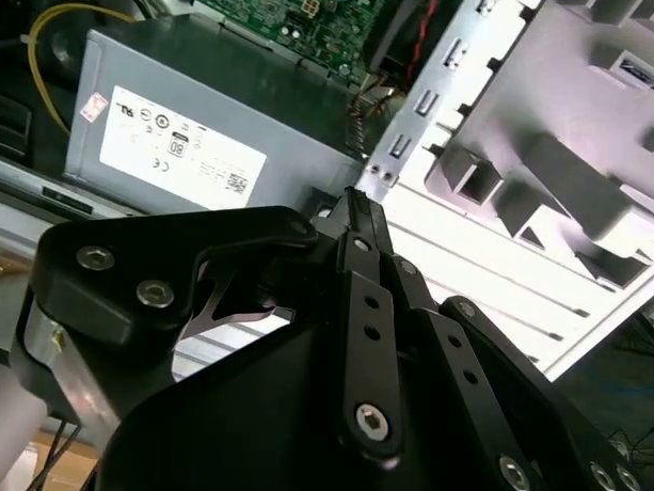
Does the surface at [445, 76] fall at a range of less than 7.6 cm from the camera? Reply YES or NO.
NO.
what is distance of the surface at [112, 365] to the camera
The depth is 7.3 cm.
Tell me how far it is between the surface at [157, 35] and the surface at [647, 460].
It comes to 261.1 cm.
